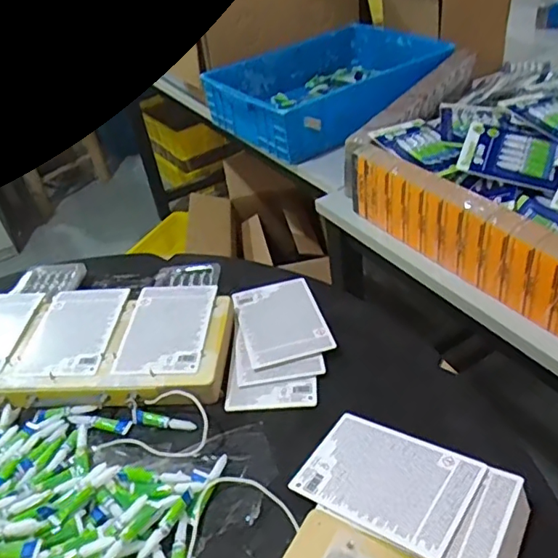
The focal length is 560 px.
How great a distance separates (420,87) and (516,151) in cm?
33.4

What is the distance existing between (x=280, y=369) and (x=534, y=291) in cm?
34.2

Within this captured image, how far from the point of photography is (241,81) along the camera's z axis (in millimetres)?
1393

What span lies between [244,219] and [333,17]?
2.138 ft

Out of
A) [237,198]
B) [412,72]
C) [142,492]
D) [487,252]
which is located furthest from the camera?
[237,198]

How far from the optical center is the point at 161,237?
2260mm

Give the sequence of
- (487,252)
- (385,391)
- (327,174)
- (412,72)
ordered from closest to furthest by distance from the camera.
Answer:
(385,391), (487,252), (327,174), (412,72)

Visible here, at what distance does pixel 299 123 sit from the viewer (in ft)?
3.767

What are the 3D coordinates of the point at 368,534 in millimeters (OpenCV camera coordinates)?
(83, 238, 520)

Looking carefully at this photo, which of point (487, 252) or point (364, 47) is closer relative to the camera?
point (487, 252)

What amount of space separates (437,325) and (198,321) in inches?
31.17

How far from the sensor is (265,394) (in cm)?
70.3

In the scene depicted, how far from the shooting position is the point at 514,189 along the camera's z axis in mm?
851

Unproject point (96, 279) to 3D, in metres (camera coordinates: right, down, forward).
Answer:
(-0.304, 0.001, 0.932)

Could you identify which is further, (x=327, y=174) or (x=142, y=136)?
(x=142, y=136)

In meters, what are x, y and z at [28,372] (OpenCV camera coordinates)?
(-0.327, 0.122, 0.729)

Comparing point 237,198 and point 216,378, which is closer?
point 216,378

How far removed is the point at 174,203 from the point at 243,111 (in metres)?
1.609

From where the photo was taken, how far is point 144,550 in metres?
0.548

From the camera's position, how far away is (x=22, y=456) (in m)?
0.648

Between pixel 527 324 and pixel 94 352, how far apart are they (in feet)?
1.891

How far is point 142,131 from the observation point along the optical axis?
2300mm

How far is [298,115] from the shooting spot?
1.145m
